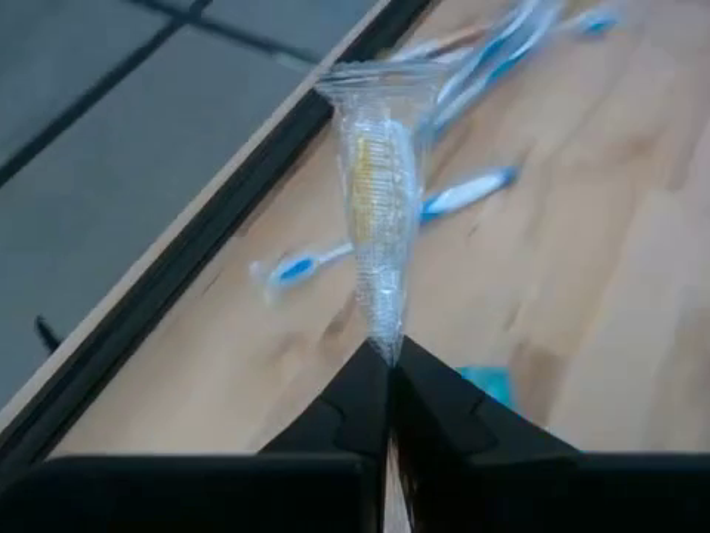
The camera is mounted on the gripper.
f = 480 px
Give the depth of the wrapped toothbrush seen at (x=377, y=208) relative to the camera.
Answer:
Roughly 10.6 centimetres.
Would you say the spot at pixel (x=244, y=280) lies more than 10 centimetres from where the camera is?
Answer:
Yes.
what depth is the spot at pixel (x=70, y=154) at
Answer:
Roughly 161.2 centimetres.
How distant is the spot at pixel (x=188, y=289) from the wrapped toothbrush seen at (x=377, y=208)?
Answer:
Roughly 23.5 centimetres.
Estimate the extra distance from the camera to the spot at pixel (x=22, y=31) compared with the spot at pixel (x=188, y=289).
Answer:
Roughly 168.8 centimetres.
